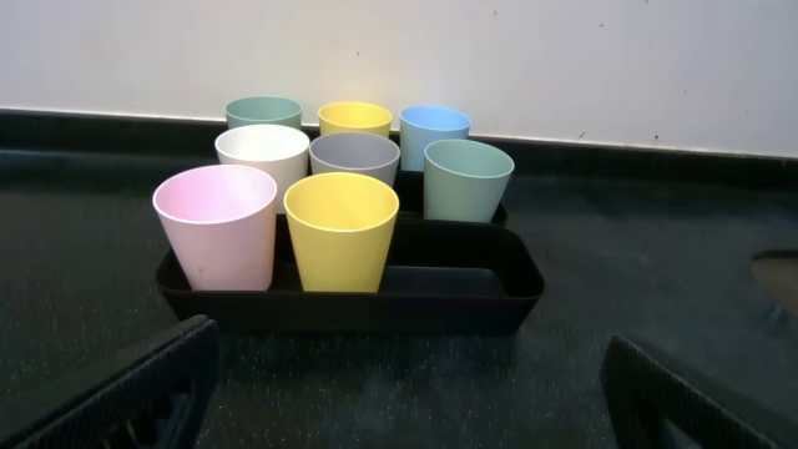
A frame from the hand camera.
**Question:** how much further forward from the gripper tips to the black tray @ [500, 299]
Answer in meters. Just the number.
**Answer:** 0.166

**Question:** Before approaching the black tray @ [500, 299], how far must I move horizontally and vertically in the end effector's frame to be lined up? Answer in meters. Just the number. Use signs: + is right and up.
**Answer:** [+0.067, -0.100]

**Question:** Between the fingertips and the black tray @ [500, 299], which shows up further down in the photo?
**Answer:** the fingertips

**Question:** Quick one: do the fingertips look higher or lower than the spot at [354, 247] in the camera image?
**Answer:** lower

